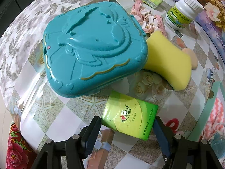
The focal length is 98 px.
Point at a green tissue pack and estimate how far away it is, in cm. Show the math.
Location: (130, 116)
Edge pixels: (105, 107), (153, 123)
Span in the image = sqrt((153 - 105)**2 + (123 - 107)**2) = 51 px
Actual span ~ 5.6 cm
Distance from the camera = focal length * actual span / span in the image = 98 * 5.6 / 51 = 10.8 cm
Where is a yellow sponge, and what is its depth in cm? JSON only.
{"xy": [170, 62], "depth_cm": 13.5}
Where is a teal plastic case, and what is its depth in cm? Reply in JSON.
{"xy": [94, 46], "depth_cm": 5.3}
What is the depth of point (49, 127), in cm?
11.2
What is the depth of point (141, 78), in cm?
15.3
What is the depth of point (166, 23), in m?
0.183
